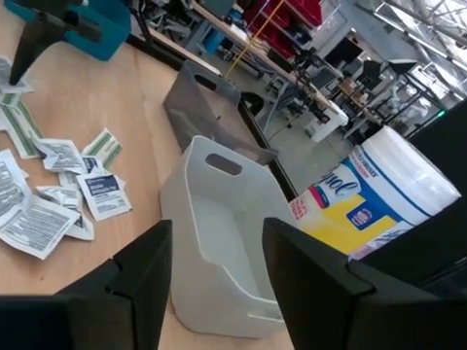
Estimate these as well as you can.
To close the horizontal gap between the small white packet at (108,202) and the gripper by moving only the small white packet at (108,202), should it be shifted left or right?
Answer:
right
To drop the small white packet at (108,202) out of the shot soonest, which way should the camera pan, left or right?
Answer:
right
